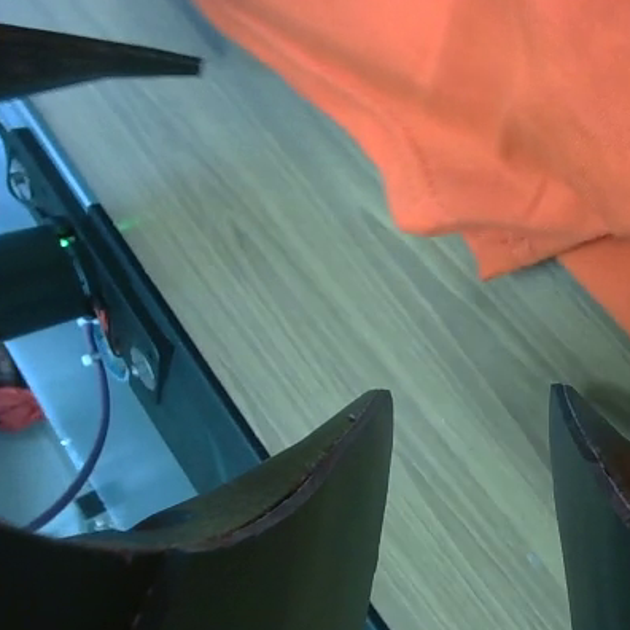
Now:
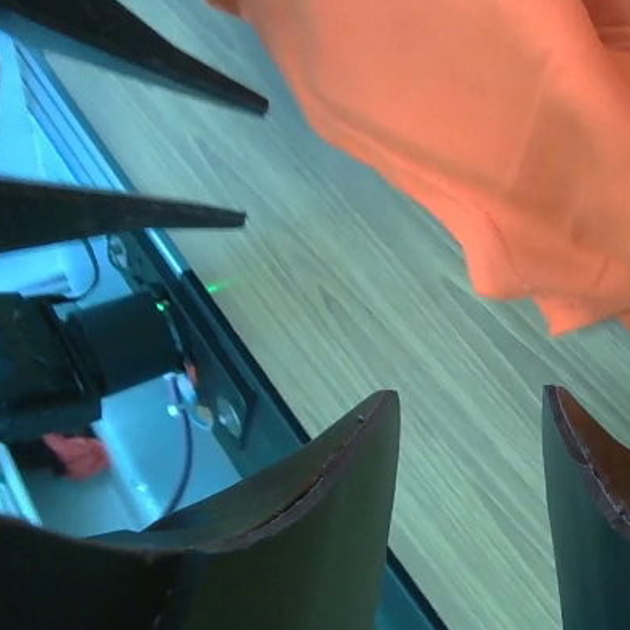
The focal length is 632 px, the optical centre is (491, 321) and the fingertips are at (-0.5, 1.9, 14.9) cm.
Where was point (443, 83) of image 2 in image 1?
out of view
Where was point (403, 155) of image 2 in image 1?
[307, 50]
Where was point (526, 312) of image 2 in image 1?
[453, 251]
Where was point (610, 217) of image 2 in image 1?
[549, 119]
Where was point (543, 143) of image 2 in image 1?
[467, 21]
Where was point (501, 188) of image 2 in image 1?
[420, 88]
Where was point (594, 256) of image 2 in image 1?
[529, 175]
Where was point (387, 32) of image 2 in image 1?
out of view
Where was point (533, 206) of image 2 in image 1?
[457, 110]
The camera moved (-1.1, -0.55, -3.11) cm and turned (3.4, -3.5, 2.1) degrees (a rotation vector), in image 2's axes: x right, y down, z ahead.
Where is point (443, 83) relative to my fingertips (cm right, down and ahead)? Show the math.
In image 1: out of view, so can't triangulate
Estimated depth ≈ 16.0 cm
Right of the camera = (x − centre x) × depth / focal length = (443 − 491) × 16.0 / 632 = -1.2 cm
Down from the camera = (y − centre y) × depth / focal length = (83 − 321) × 16.0 / 632 = -6.0 cm
From the fingertips = (right, down, depth) − fingertips = (-1.2, -6.0, 16.0) − (-0.5, 1.9, 14.9) = (-0.7, -7.9, 1.1) cm
Is that point where the fingertips would close? no
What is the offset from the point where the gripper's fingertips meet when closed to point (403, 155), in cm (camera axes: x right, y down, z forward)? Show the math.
In image 1: (307, 50)
Lens distortion: small
With the camera's turn undone = (307, 50) rotated by (-3.4, 3.5, -2.1) degrees = (343, 103)
Shift in x = 343 − 403 = -60 px
Pixels from centre = 343 − 491 = -148 px
Depth = (focal length × move right − pixels from centre × move ahead) / shift = (632 × (-1.1) − (-148) × (-3.11)) / (-60) = (-695.2 − 460.28) / (-60) = -1155.48 / (-60) = 19.3 cm
Right of the camera = (x − centre x) × depth / focal length = (403 − 491) × 19.3 / 632 = -2.7 cm
Down from the camera = (y − centre y) × depth / focal length = (155 − 321) × 19.3 / 632 = -5.1 cm
From the fingertips = (right, down, depth) − fingertips = (-2.7, -5.1, 19.3) − (-0.5, 1.9, 14.9) = (-2.2, -7.0, 4.4) cm
Is that point where the fingertips would close? no
